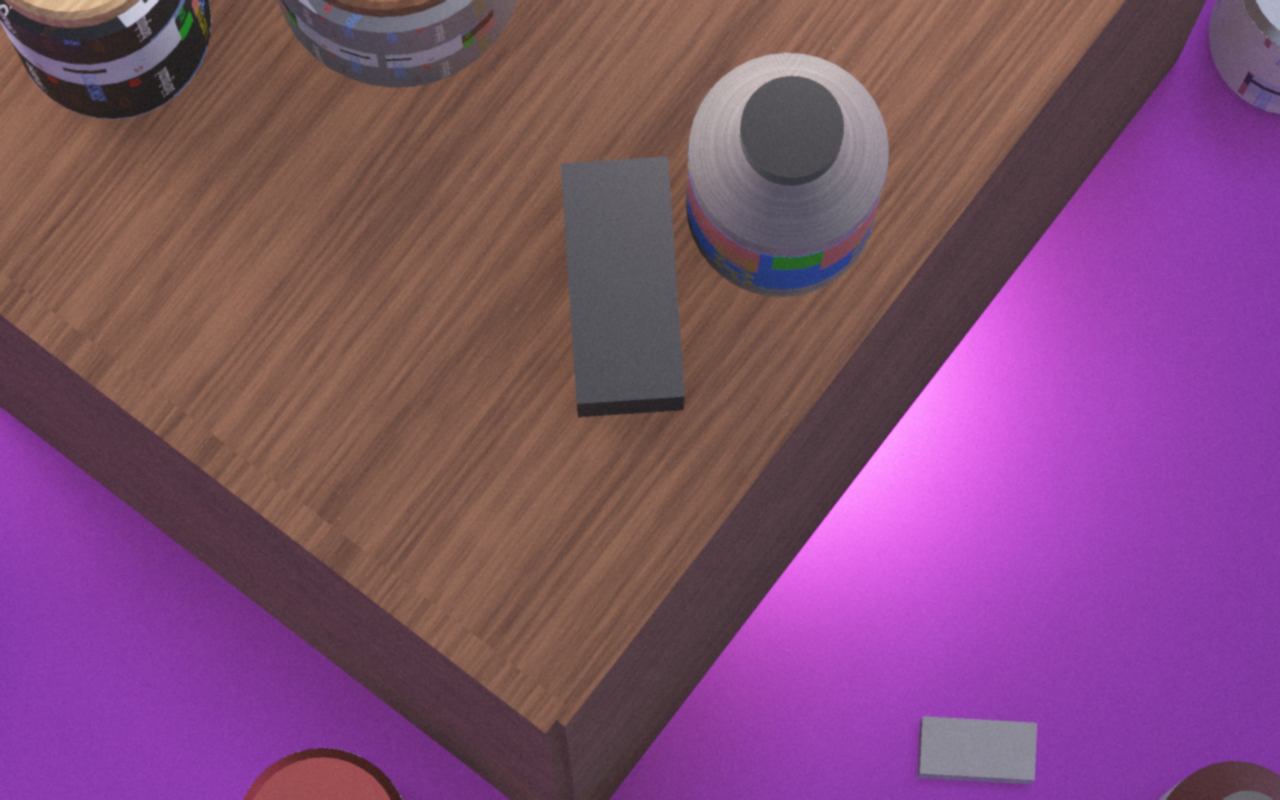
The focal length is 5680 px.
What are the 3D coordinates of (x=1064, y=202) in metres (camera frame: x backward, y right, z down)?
(-2.272, 0.170, -0.079)

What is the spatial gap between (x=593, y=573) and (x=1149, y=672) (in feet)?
1.874

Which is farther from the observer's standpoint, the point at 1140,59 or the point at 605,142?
the point at 1140,59

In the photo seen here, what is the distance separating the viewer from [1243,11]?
219.7 cm

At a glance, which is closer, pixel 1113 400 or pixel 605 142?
pixel 605 142

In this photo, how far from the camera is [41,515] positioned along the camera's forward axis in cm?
228.1

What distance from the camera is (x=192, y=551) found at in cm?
225.4

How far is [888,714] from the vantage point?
2.270 meters

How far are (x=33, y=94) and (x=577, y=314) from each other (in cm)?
18.8

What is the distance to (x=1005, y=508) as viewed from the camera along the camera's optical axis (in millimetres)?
2282

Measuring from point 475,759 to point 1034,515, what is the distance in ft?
0.861

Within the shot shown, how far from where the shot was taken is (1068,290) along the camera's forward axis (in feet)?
7.527

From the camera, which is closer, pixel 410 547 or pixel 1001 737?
pixel 410 547

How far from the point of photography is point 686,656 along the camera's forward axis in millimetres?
2066

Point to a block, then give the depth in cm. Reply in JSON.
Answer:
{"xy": [622, 287], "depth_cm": 172.9}

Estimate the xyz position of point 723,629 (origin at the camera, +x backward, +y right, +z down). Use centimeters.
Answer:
(-216.5, 3.2, 8.8)

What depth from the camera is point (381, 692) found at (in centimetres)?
221.4

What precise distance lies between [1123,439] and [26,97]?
2.148 ft
